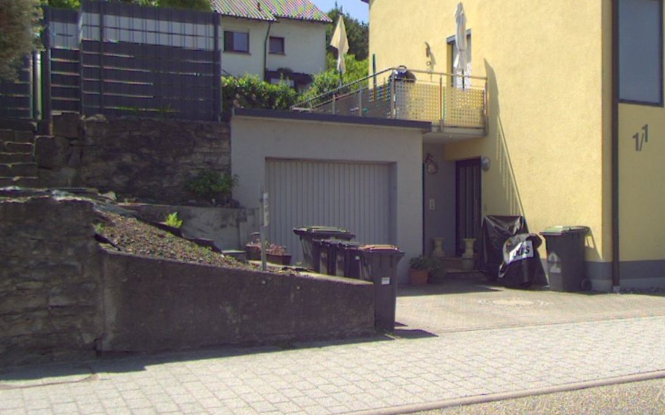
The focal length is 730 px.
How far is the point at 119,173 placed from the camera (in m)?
11.4

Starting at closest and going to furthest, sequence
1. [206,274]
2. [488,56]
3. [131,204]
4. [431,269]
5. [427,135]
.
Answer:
1. [206,274]
2. [131,204]
3. [431,269]
4. [488,56]
5. [427,135]

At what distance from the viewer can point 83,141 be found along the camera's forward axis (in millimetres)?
11205

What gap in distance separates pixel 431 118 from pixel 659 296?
5.52 metres

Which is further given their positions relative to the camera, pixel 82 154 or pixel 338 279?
pixel 82 154

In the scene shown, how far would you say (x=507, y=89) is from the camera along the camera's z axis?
1413 centimetres

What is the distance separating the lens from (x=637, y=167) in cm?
1234

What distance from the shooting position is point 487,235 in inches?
520

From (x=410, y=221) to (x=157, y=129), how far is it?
4642 mm

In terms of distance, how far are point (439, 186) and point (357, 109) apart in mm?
2655

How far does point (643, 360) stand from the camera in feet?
22.2

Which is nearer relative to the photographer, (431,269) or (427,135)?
(431,269)

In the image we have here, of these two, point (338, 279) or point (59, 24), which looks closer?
point (338, 279)

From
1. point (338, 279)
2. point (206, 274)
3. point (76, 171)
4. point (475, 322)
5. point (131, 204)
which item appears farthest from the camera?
point (76, 171)

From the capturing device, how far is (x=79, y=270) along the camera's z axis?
659 cm

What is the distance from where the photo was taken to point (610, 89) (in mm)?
11902

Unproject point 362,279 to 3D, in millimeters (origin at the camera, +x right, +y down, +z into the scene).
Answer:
(332, 752, 7916)

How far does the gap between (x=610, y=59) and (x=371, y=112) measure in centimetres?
478

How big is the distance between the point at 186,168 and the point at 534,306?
5.70 m

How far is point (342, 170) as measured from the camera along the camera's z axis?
1304cm

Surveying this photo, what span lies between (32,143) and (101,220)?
3572 mm

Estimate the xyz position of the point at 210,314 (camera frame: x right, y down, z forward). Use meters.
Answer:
(-1.15, 0.98, 7.10)

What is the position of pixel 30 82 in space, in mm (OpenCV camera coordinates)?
(-4810, -1935, 12275)
